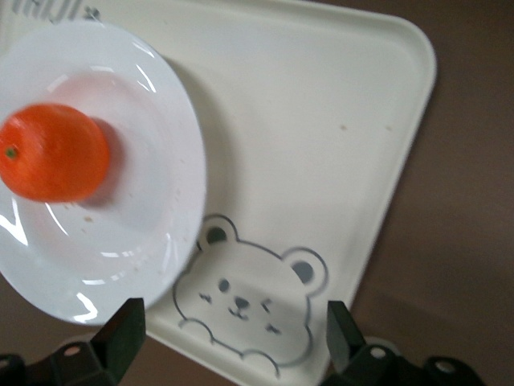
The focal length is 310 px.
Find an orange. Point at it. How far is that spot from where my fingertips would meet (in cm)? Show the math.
Where the fingertips would meet: pixel (238, 307), depth ~ 16.4 cm
Orange: pixel (54, 156), depth ~ 21.0 cm
Forward = object depth - fingertip depth = 21.0 - 16.4 = 4.6 cm
Right of the fingertips ~ -12.9 cm
Down from the fingertips ~ -8.6 cm
Distance = sqrt(forward**2 + right**2 + down**2) = sqrt(4.6**2 + (-12.9)**2 + (-8.6)**2) = 16.2 cm
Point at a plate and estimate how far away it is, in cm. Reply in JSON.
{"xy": [77, 257], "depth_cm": 26.9}
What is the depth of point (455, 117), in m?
0.188
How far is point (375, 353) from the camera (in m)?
0.104
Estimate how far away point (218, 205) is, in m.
0.238
